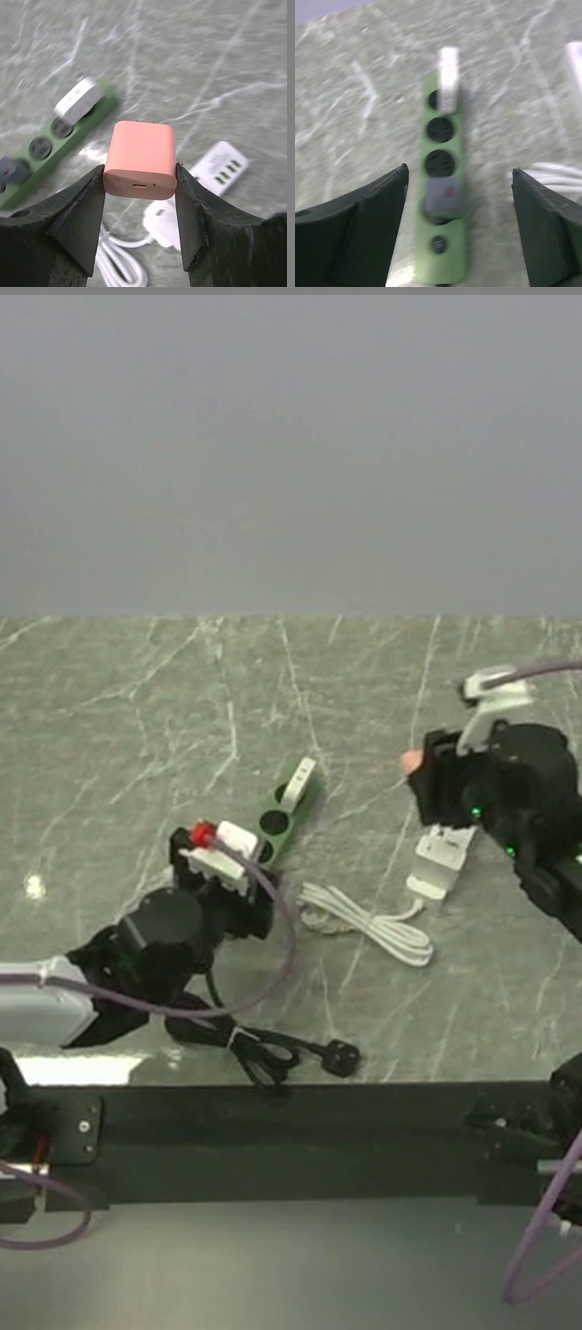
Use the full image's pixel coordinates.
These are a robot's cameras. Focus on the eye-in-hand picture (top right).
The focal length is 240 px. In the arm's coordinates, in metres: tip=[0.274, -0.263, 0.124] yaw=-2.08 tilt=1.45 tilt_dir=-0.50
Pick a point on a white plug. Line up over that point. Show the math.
White plug: pixel (449, 78)
Going straight down, the gripper lands at: (463, 200)
Gap right in the image ~ -0.016 m
Gap up in the image ~ 0.116 m
Image right, in the arm's axes = (cos(yaw), sin(yaw)) = (cos(-2.08), sin(-2.08)) = (-0.487, -0.873)
Image up, in the arm's axes = (-sin(yaw), cos(yaw)) = (0.873, -0.487)
Move = gap right * image right + gap up * image up = -0.016 * (-0.487, -0.873) + 0.116 * (0.873, -0.487) = (0.109, -0.043) m
Goal = tip + move = (0.274, -0.263) + (0.109, -0.043) = (0.383, -0.306) m
Distance to move = sqrt(0.109**2 + (-0.043)**2) = 0.117 m
Lined up before moving (within 0.02 m)? 0.117 >= 0.02, so no
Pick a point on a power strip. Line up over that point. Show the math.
Power strip: pixel (441, 239)
Going straight down, the gripper lands at: (463, 200)
Gap right in the image ~ -0.020 m
Gap up in the image ~ -0.025 m
Image right, in the arm's axes = (cos(yaw), sin(yaw)) = (cos(-2.08), sin(-2.08)) = (-0.487, -0.873)
Image up, in the arm's axes = (-sin(yaw), cos(yaw)) = (0.873, -0.487)
Move = gap right * image right + gap up * image up = -0.020 * (-0.487, -0.873) + (-0.025) * (0.873, -0.487) = (-0.012, 0.030) m
Goal = tip + move = (0.274, -0.263) + (-0.012, 0.030) = (0.262, -0.233) m
Distance to move = sqrt((-0.012)**2 + 0.030**2) = 0.032 m
Lined up before moving (within 0.02 m)? 0.032 >= 0.02, so no
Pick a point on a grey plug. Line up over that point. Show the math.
Grey plug: pixel (441, 198)
Going straight down, the gripper lands at: (463, 200)
Gap right in the image ~ -0.017 m
Gap up in the image ~ 0.001 m
Image right, in the arm's axes = (cos(yaw), sin(yaw)) = (cos(-2.08), sin(-2.08)) = (-0.487, -0.873)
Image up, in the arm's axes = (-sin(yaw), cos(yaw)) = (0.873, -0.487)
Move = gap right * image right + gap up * image up = -0.017 * (-0.487, -0.873) + 0.001 * (0.873, -0.487) = (0.009, 0.014) m
Goal = tip + move = (0.274, -0.263) + (0.009, 0.014) = (0.283, -0.249) m
Distance to move = sqrt(0.009**2 + 0.014**2) = 0.017 m
Lined up before moving (within 0.02 m)? 0.017 < 0.02, so yes
